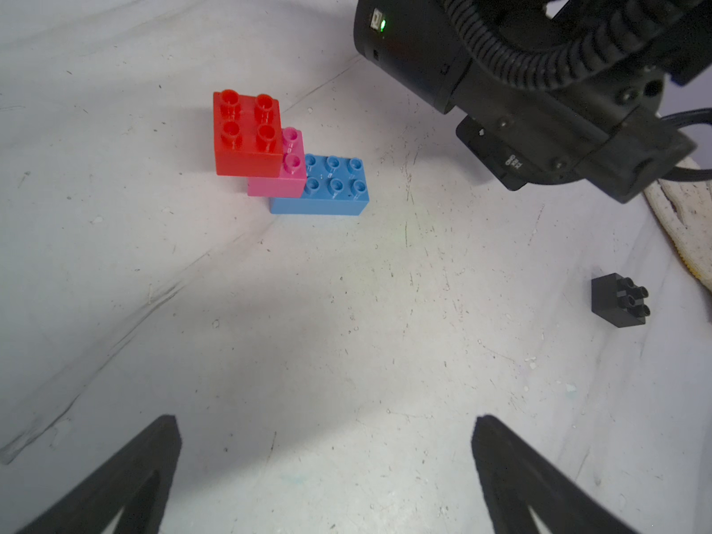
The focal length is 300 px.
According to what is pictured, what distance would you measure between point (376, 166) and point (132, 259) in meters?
0.18

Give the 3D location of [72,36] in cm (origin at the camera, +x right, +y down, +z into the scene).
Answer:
(-18.3, -13.9, 17.5)

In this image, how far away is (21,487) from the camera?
0.11 meters

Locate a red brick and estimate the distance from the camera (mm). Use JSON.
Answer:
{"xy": [247, 134], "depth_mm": 138}

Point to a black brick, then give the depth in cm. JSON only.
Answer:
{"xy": [620, 300], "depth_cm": 26.7}

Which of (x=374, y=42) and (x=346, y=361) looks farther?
(x=346, y=361)

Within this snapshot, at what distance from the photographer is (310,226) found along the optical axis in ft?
0.66

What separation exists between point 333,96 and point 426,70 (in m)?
0.12

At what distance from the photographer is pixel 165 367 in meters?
0.14

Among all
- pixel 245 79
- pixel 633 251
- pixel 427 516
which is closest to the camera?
pixel 427 516

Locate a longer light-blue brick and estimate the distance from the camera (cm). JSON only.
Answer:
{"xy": [325, 188], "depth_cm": 19.1}

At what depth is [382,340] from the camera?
19.6 centimetres

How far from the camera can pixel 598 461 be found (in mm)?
232

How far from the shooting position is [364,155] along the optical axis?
237 mm

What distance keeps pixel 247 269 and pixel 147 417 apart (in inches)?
3.32

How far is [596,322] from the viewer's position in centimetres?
27.8

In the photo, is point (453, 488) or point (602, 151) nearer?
point (602, 151)

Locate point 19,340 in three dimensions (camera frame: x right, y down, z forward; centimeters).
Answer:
(-15.6, 3.2, 12.5)

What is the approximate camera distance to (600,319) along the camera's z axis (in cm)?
28.1

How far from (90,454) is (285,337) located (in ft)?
0.33

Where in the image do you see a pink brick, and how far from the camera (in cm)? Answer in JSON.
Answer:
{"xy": [279, 180], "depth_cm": 15.9}
